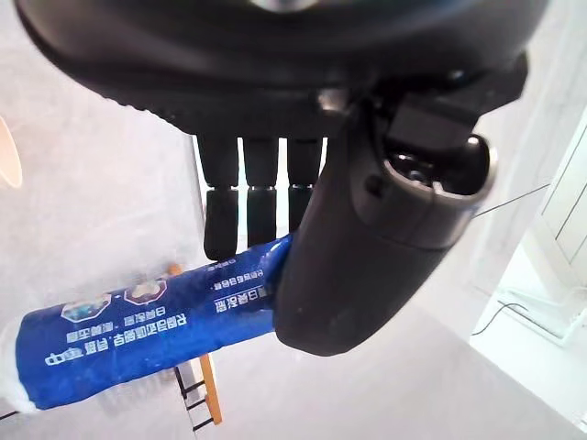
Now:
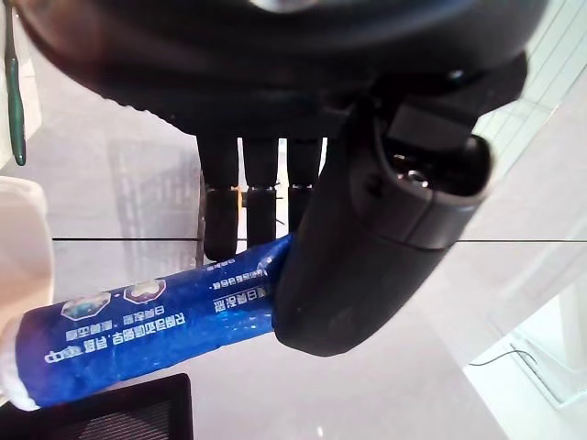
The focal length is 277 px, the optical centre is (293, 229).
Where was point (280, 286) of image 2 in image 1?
on the gripper
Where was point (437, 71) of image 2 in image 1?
on the gripper
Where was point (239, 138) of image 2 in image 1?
on the gripper
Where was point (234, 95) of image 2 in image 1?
on the gripper
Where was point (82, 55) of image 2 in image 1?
on the gripper
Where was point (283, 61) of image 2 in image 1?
on the gripper
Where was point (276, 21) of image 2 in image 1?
on the gripper
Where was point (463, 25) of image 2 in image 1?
on the gripper
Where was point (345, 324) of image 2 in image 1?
on the gripper
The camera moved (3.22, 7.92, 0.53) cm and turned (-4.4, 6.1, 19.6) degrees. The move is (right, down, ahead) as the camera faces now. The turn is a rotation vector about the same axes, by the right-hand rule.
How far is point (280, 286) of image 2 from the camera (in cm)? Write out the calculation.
In image 1: it moves with the camera, so can't triangulate
Depth ≈ 7.6 cm
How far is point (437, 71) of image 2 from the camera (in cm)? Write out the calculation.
In image 1: it moves with the camera, so can't triangulate
Depth ≈ 4.8 cm
